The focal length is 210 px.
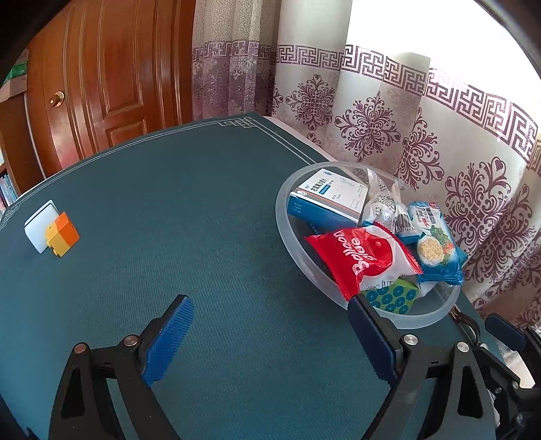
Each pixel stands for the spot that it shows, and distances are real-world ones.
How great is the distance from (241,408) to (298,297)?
101mm

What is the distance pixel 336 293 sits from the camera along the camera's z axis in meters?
0.135

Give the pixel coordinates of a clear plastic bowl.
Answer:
(287, 223)

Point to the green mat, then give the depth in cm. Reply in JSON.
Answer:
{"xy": [189, 217], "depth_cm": 21.7}

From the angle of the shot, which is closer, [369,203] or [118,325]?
[118,325]

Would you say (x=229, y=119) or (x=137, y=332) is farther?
(x=229, y=119)

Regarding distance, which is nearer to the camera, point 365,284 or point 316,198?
point 365,284

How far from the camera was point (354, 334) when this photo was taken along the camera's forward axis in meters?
0.148

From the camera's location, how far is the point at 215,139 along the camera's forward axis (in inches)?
13.84

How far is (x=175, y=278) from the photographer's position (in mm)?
168

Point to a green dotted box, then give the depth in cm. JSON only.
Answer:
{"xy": [392, 298], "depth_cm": 14.6}

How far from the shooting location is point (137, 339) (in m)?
0.069

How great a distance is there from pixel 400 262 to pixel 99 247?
29.0 cm

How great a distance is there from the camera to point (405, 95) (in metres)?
0.243

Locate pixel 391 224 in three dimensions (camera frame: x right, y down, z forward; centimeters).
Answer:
(11.0, -1.2, 17.0)

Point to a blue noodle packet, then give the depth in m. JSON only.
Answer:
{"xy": [436, 247], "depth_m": 0.144}

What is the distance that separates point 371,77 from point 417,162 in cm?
15.3

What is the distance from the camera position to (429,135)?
0.651 ft

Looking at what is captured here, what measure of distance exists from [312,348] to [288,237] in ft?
0.294

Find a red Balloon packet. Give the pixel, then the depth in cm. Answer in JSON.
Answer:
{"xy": [362, 257], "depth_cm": 12.9}

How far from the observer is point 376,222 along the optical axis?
0.536 ft

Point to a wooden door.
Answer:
(108, 74)

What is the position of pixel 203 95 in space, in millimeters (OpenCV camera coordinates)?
(-184, -381, 443)
